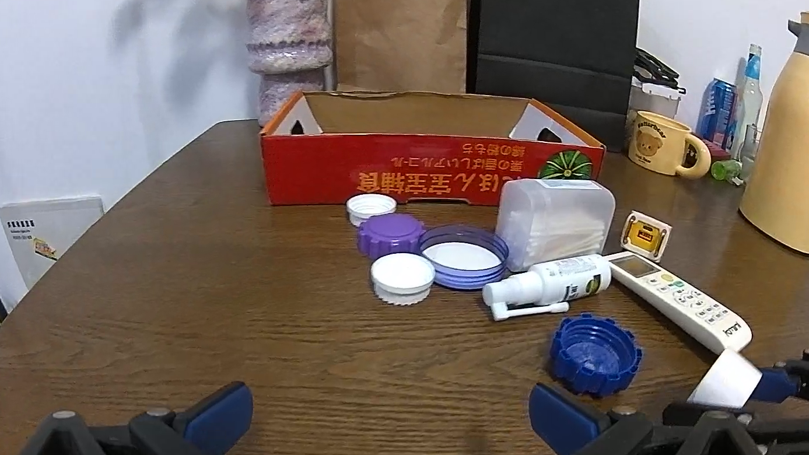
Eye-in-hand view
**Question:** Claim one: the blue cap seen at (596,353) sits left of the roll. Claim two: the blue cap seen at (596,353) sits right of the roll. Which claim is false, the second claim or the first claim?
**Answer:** the second claim

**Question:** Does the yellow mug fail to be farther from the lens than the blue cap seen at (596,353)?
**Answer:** no

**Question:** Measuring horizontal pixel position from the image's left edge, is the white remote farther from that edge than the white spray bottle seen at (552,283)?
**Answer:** yes

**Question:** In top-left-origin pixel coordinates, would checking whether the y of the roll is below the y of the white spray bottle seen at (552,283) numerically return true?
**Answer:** no

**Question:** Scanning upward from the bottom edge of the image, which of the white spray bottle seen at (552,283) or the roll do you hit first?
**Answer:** the roll

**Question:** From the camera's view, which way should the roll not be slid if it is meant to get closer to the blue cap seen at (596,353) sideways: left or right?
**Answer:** right

